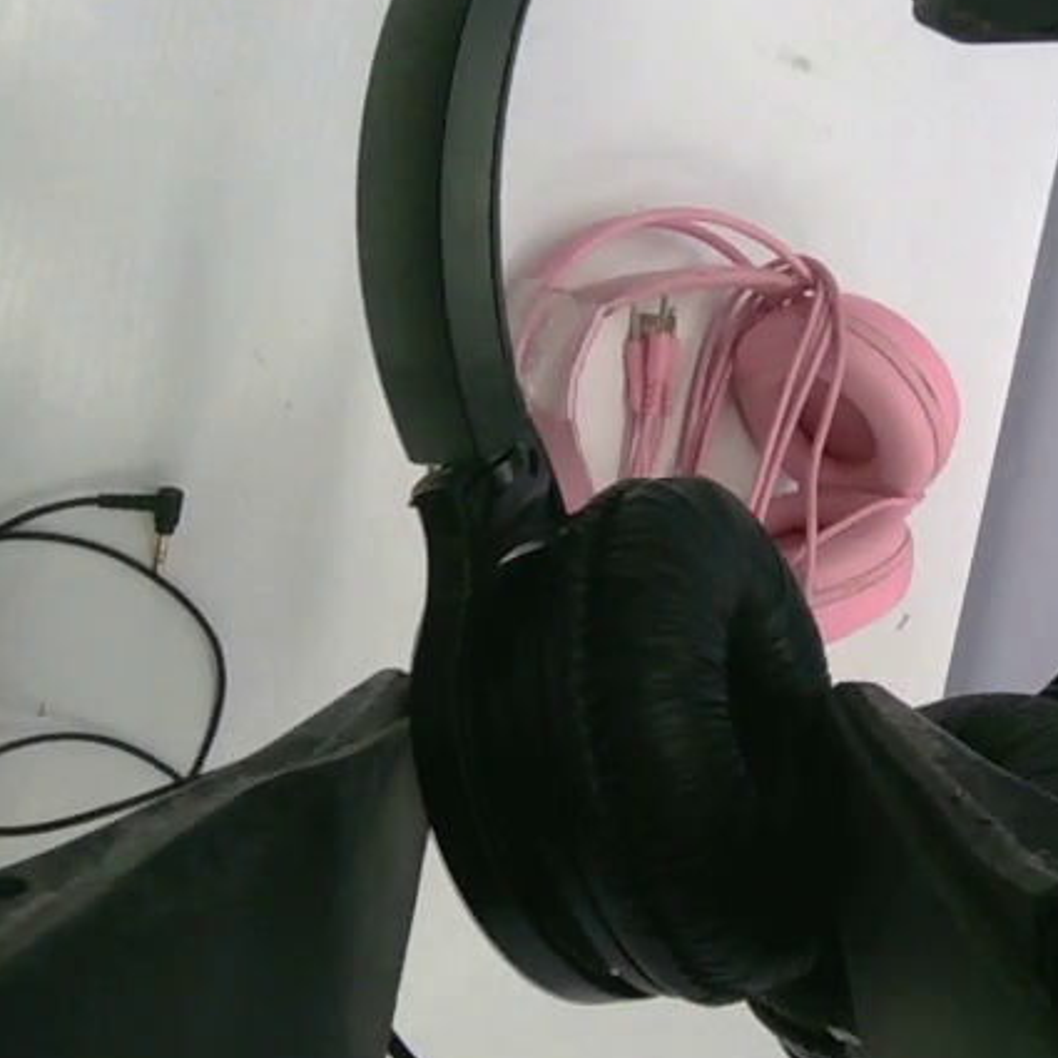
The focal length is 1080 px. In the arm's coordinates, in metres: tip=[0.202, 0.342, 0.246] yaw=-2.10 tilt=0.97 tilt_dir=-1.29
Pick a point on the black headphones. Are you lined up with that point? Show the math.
Black headphones: pixel (618, 668)
Going straight down, the gripper lands at: (60, 475)
Offset right in the image: about -0.027 m (measured parallel to the ground, though from here the point appears right of the landing spot)
Offset up in the image: about 0.016 m (measured parallel to the ground, though from here the point appears below the landing spot)
Image right, in the arm's axes = (cos(yaw), sin(yaw)) = (cos(-2.10), sin(-2.10)) = (-0.505, -0.863)
Image up, in the arm's axes = (-sin(yaw), cos(yaw)) = (0.863, -0.505)
Move = offset right * image right + offset up * image up = -0.027 * (-0.505, -0.863) + 0.016 * (0.863, -0.505) = (0.027, 0.015) m
Goal = tip + move = (0.202, 0.342) + (0.027, 0.015) = (0.229, 0.357) m
Length of the move = sqrt(0.027^2 + 0.015^2) = 0.031 m
Lined up (within 0.02 m)? 0.031 >= 0.02, so no
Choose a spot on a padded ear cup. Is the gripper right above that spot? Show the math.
Padded ear cup: pixel (678, 700)
Going straight down, the gripper lands at: (60, 475)
Offset right in the image: about -0.022 m (measured parallel to the ground, though from here the point appears right of the landing spot)
Offset up in the image: about 0.012 m (measured parallel to the ground, though from here the point appears below the landing spot)
Image right, in the arm's axes = (cos(yaw), sin(yaw)) = (cos(-2.10), sin(-2.10)) = (-0.505, -0.863)
Image up, in the arm's axes = (-sin(yaw), cos(yaw)) = (0.863, -0.505)
Move = offset right * image right + offset up * image up = -0.022 * (-0.505, -0.863) + 0.012 * (0.863, -0.505) = (0.021, 0.013) m
Goal = tip + move = (0.202, 0.342) + (0.021, 0.013) = (0.223, 0.355) m
Length of the move = sqrt(0.021^2 + 0.013^2) = 0.025 m
Lined up (within 0.02 m)? 0.025 >= 0.02, so no
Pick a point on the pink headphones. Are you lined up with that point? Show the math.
Pink headphones: pixel (832, 372)
Going straight down, the gripper lands at: (60, 475)
Offset right in the image: about 0.267 m
Offset up in the image: about 0.023 m
Image right, in the arm's axes = (cos(yaw), sin(yaw)) = (cos(-2.10), sin(-2.10)) = (-0.505, -0.863)
Image up, in the arm's axes = (-sin(yaw), cos(yaw)) = (0.863, -0.505)
Move = offset right * image right + offset up * image up = 0.267 * (-0.505, -0.863) + 0.023 * (0.863, -0.505) = (-0.115, -0.242) m
Goal = tip + move = (0.202, 0.342) + (-0.115, -0.242) = (0.087, 0.100) m
Length of the move = sqrt((-0.115)^2 + (-0.242)^2) = 0.268 m
Lined up (within 0.02 m)? 0.268 >= 0.02, so no
